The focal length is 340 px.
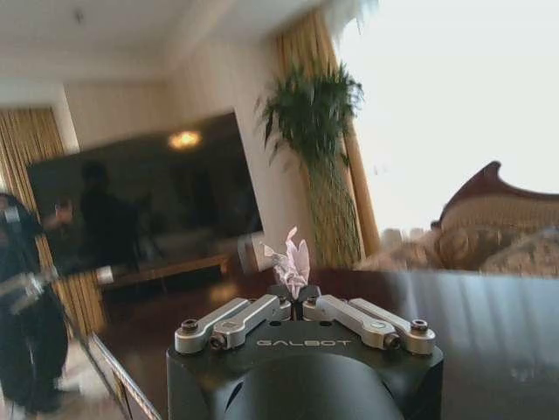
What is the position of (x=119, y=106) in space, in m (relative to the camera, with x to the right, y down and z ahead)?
(-1.382, -0.932, 2.993)

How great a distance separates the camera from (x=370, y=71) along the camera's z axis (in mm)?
2525

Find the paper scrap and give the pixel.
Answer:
(290, 257)

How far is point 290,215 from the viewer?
9.821ft

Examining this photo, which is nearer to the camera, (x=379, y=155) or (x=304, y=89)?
(x=304, y=89)

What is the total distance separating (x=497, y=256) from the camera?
1.277m

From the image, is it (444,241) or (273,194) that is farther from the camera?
(273,194)

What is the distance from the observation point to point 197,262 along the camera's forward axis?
2.426m

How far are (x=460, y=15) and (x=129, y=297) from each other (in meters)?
2.860

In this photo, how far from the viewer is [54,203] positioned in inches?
97.12

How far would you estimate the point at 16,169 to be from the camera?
3.131 metres

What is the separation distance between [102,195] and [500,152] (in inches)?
104.57

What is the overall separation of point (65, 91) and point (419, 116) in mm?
2751

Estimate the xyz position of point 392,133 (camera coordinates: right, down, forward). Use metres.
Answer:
(0.854, -0.576, 2.499)

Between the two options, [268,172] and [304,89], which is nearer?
[304,89]

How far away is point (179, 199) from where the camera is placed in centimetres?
249.7

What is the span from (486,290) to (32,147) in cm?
383.8

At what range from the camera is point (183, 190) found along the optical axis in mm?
2490
